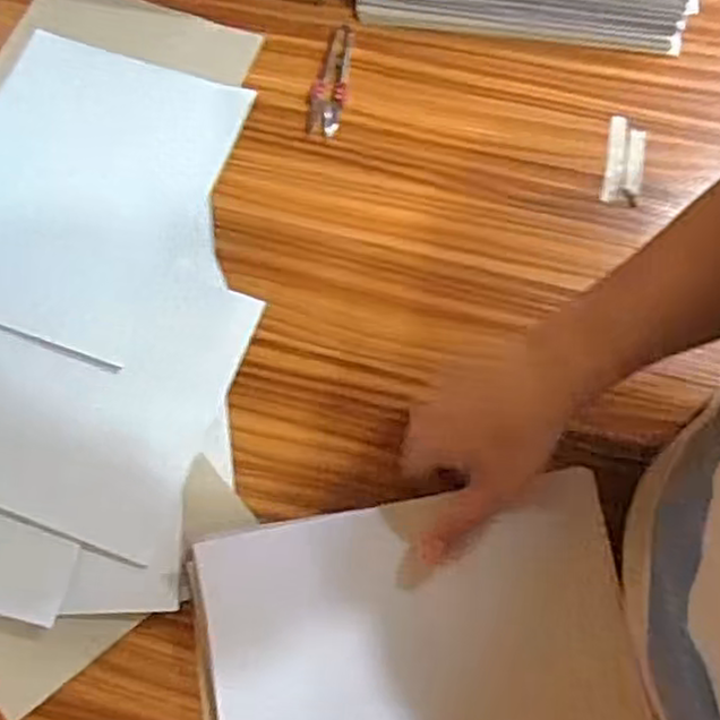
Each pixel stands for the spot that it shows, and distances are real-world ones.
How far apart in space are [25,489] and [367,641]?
253 millimetres

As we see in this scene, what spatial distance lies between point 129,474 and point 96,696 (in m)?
0.145

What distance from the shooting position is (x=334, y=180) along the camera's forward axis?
0.618 metres

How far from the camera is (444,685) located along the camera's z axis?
1.552 ft

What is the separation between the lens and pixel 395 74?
2.134 ft

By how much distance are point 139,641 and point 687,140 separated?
1.793 feet

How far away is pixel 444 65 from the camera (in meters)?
0.654

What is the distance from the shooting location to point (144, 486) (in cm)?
52.9

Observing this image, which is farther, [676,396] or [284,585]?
[676,396]

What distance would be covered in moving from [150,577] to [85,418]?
12.2 centimetres

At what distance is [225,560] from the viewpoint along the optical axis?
0.481 metres

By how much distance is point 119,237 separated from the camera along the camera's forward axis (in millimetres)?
589

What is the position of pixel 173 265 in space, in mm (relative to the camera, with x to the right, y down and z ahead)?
(-140, -70, 585)

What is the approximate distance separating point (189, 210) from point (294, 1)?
0.210 meters

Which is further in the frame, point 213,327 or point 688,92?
point 688,92

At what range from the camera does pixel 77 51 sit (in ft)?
2.114

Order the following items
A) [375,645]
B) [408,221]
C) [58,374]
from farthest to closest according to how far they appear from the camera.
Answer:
[408,221] > [58,374] > [375,645]

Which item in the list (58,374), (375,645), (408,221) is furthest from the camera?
(408,221)

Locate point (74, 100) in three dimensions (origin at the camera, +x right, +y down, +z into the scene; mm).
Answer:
(-227, -205, 621)

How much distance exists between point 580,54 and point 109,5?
392 millimetres

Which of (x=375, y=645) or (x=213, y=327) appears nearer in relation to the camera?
(x=375, y=645)

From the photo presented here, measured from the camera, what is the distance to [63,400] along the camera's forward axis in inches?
21.49

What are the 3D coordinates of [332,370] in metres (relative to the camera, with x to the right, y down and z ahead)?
(-0.021, 0.008, 0.570)
